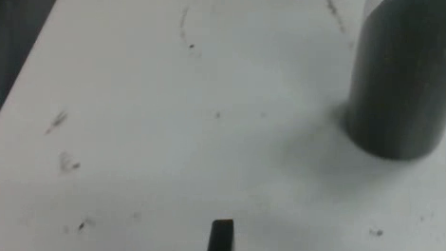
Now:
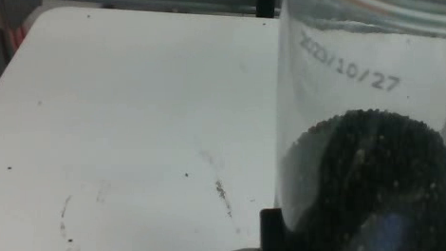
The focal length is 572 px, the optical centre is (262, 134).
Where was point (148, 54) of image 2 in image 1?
out of view
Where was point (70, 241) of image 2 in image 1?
[191, 46]
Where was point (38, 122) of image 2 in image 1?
out of view
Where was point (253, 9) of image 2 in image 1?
out of view
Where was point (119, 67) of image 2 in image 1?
out of view
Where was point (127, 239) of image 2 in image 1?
[245, 47]
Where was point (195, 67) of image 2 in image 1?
out of view
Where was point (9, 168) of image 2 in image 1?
out of view
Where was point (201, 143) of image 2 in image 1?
out of view
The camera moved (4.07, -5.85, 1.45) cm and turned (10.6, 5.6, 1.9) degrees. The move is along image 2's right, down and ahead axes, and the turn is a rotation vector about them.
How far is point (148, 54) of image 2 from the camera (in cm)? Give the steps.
Same point in image 1: out of view, so can't triangulate
Estimated depth ≈ 58.4 cm
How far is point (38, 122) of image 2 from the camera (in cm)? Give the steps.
Same point in image 1: out of view, so can't triangulate
Estimated depth ≈ 49.7 cm
